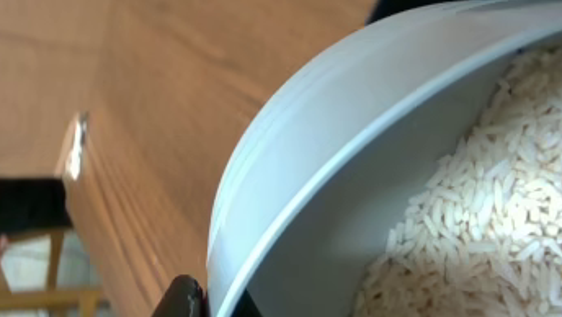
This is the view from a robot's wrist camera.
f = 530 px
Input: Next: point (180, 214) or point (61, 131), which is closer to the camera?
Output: Point (180, 214).
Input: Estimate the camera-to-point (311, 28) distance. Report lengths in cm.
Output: 29.3 cm.
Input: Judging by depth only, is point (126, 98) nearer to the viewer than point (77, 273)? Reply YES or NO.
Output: YES.
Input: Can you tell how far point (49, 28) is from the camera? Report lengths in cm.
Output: 44.7 cm.
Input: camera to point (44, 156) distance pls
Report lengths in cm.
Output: 52.2 cm.
